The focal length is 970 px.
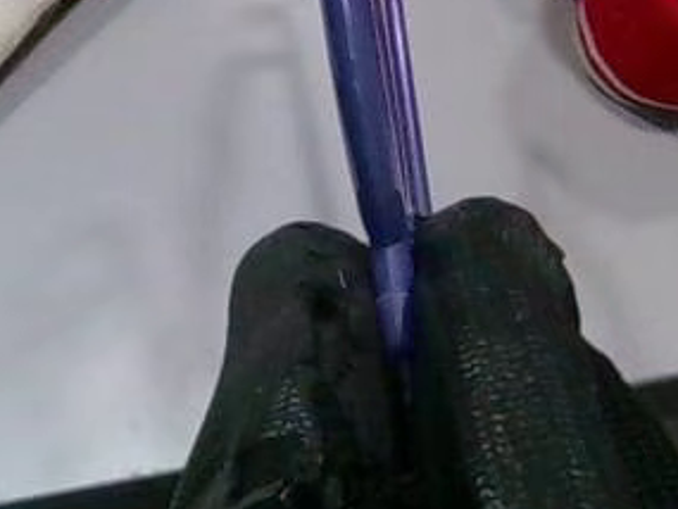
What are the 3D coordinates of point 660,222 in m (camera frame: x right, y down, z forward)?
(0.084, -0.009, 0.251)

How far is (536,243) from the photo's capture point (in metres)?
0.086

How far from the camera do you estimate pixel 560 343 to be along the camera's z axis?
0.071m

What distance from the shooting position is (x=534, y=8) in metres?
0.332

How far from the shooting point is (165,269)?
0.259 metres

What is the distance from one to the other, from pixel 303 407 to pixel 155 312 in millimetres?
187

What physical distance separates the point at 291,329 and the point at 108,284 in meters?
0.190

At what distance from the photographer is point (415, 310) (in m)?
0.083

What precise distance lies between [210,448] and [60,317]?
7.61 inches

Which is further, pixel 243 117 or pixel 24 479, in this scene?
pixel 243 117

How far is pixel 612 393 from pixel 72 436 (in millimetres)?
176

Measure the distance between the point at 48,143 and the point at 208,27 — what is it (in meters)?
0.080

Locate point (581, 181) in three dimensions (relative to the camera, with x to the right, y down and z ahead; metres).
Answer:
(0.067, -0.020, 0.264)

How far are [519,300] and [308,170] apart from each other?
8.22 inches

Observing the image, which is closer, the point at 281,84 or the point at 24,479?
the point at 24,479

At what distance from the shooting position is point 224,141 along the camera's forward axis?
0.297 meters

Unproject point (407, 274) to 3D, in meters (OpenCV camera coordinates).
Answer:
(0.006, 0.002, 0.090)

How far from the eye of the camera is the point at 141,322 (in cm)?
24.6

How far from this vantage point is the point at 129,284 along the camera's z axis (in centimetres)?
25.6

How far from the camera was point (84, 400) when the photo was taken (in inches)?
9.03
